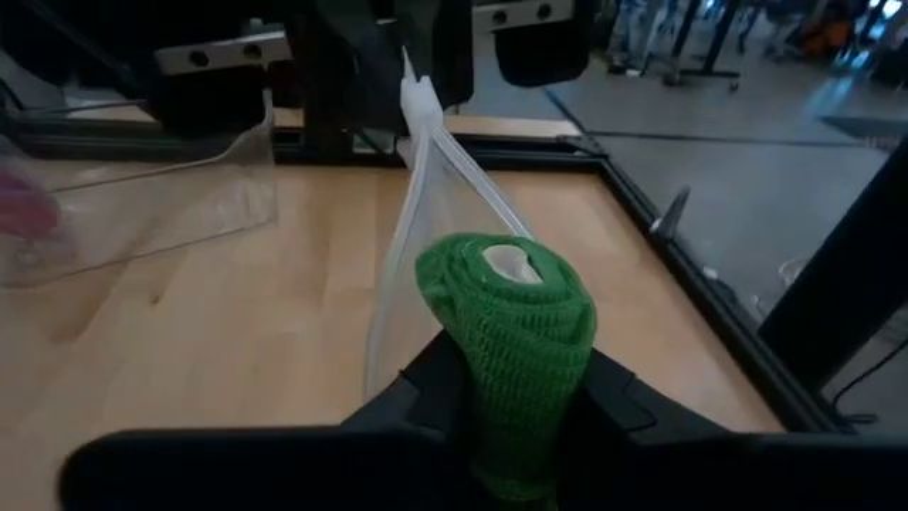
Using the camera on my hand, how far up or down is the bandage @ (x=507, y=325) from where I point? Report lengths in cm. Digits only. Count down as positive.
-1.7
